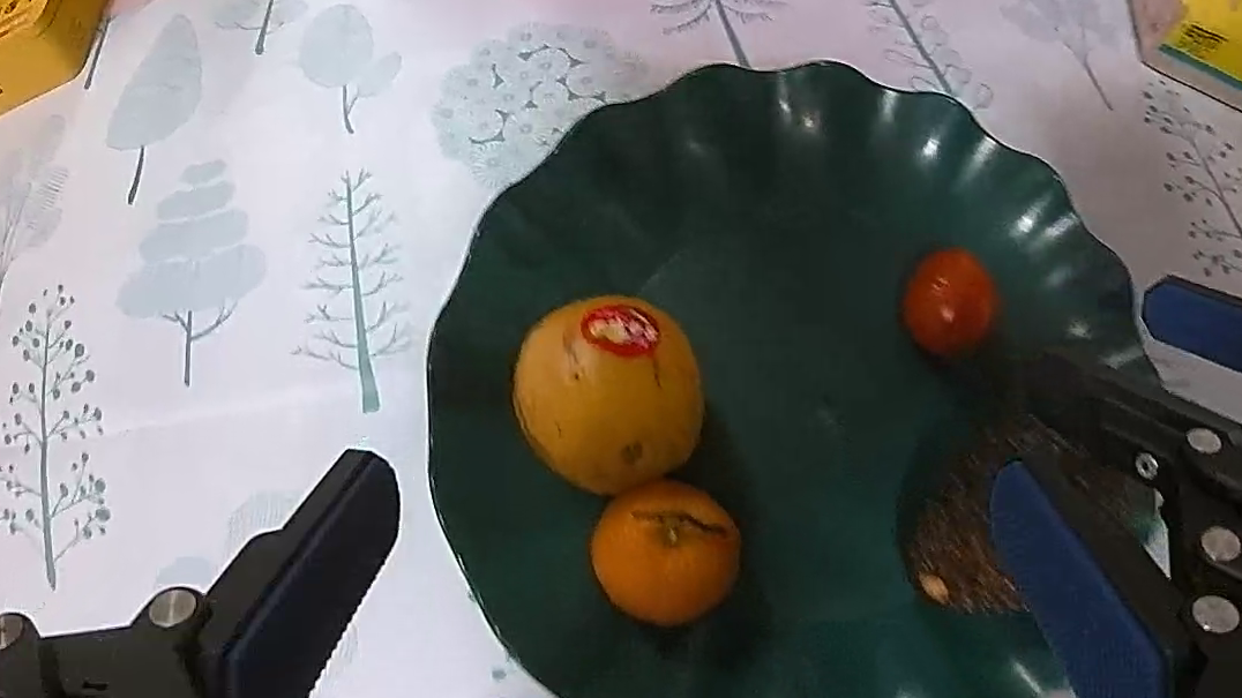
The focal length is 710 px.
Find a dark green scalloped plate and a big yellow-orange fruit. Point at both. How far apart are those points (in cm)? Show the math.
Dark green scalloped plate: at (778, 208), depth ≈ 25.1 cm
Big yellow-orange fruit: at (605, 380), depth ≈ 17.1 cm
Difference in the image plane ≈ 7.1 cm
Depth difference = 25.1 − 17.1 = 8.0 cm
Total distance = √(difference in the image plane² + depth difference²) = √(7.1² + 8.0²) = 10.7 cm
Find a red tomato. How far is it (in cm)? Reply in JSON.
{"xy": [951, 301], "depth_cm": 21.7}
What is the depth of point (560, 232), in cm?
23.1
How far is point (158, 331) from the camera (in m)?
0.220
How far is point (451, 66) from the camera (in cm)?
28.1
